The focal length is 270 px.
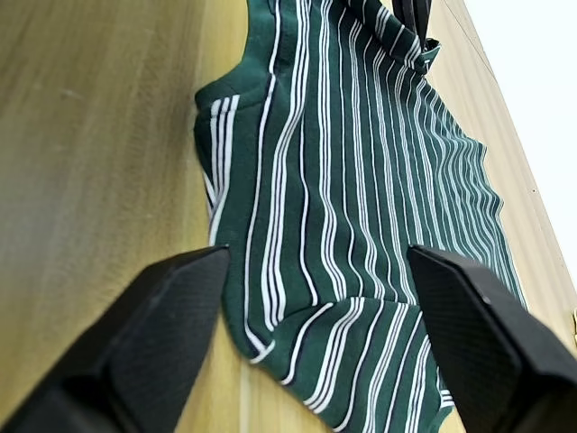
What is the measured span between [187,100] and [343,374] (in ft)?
0.493

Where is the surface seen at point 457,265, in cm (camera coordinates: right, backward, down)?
(4.1, -7.0, 0.9)

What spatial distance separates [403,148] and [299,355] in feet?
0.719

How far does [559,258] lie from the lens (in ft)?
2.029

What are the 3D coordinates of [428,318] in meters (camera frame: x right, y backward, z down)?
(0.040, -0.083, 0.027)

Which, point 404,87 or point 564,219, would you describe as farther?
point 564,219

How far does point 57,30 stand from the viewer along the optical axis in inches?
3.91

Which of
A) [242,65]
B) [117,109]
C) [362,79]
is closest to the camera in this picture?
[117,109]

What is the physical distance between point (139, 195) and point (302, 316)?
85 millimetres

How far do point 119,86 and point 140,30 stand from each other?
0.034 metres

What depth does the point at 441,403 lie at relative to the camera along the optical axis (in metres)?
0.174

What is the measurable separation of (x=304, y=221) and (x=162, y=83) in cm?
9.0

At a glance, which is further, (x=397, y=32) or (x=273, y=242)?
(x=397, y=32)

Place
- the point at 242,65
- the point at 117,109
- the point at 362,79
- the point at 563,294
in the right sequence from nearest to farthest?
1. the point at 117,109
2. the point at 242,65
3. the point at 362,79
4. the point at 563,294

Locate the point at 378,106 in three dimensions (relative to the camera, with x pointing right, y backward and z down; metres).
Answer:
(0.073, -0.245, -0.111)

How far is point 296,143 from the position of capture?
155 millimetres

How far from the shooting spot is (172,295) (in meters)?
0.064

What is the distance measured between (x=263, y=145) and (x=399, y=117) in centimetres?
19.3

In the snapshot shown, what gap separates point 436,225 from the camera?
0.263 m

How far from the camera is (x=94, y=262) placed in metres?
0.088

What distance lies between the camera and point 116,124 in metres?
0.104

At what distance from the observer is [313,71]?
185 mm

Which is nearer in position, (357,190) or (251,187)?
(251,187)
